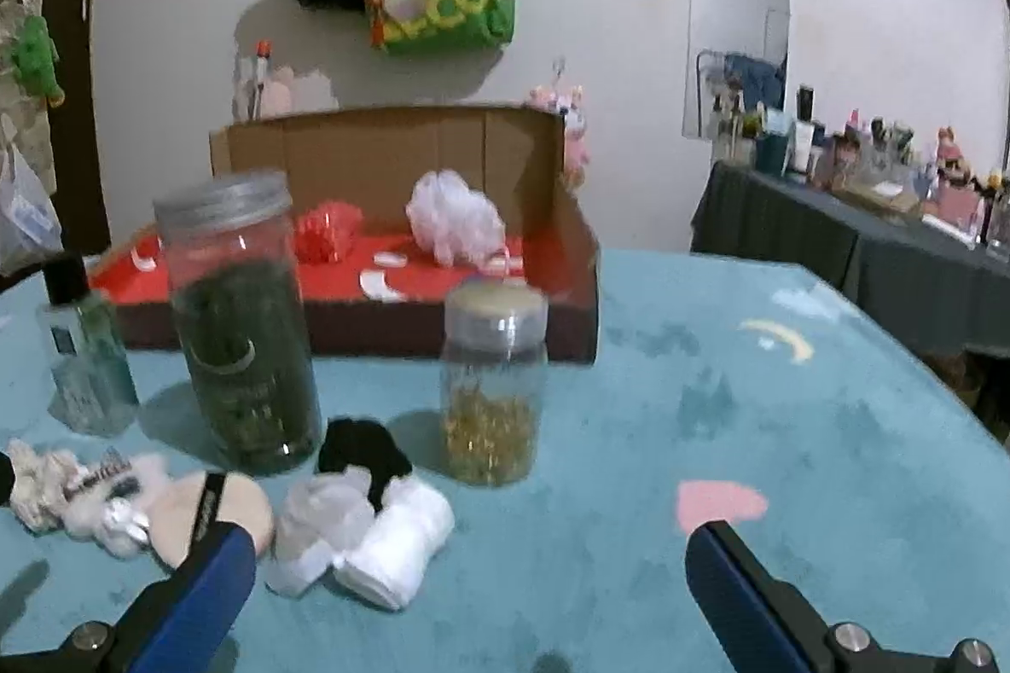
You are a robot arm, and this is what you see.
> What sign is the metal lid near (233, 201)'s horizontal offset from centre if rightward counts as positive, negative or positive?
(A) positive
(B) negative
(B) negative
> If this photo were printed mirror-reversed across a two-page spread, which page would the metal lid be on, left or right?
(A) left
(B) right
(B) right
